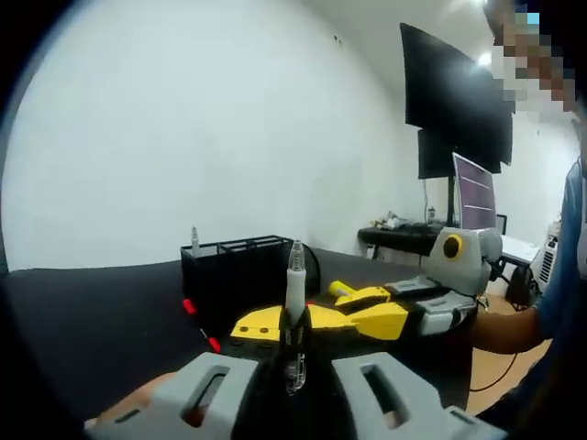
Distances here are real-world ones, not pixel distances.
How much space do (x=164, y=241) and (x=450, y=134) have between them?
3.009ft

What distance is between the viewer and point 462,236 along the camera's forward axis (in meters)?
0.141

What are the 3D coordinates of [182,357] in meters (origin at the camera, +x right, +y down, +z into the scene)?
(-0.133, 0.158, 0.152)

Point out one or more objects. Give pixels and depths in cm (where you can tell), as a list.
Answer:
- black table [92,312]
- clear pen [294,293]
- black mesh holder [237,270]
- desk [404,236]: 113.0 cm
- white-tipped pen [194,240]: 23.8 cm

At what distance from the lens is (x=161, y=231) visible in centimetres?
46.6

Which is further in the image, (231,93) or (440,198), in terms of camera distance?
(440,198)

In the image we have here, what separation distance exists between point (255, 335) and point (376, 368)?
5.1cm

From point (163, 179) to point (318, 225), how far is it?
736mm

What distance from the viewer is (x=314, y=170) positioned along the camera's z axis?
36.09 inches

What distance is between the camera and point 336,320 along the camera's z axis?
0.274 ft

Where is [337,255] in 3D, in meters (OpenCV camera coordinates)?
(0.140, 0.122, 0.657)

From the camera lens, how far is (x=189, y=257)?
0.820ft

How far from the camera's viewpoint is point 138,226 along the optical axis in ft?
1.347

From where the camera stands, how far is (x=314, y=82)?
0.860 metres

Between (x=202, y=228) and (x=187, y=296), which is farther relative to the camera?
(x=202, y=228)

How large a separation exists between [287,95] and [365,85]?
3.181 ft

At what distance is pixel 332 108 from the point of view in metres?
0.981

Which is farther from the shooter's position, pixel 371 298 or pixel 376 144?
pixel 376 144
